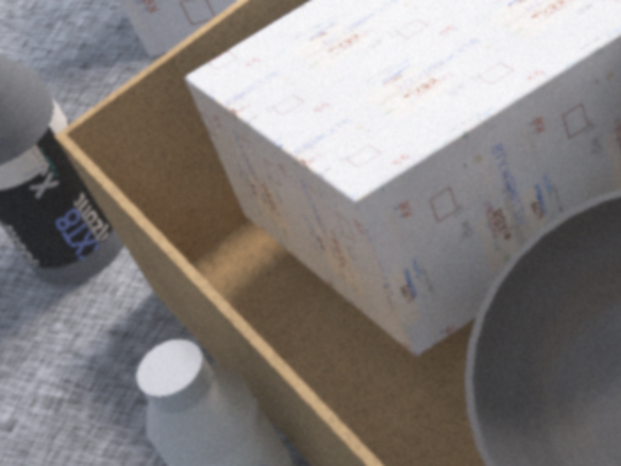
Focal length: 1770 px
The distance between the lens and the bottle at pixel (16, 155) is 90 centimetres.
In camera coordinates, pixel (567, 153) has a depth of 77 centimetres.
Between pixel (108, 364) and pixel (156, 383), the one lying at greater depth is pixel (108, 364).
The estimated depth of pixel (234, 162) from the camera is 86 centimetres.
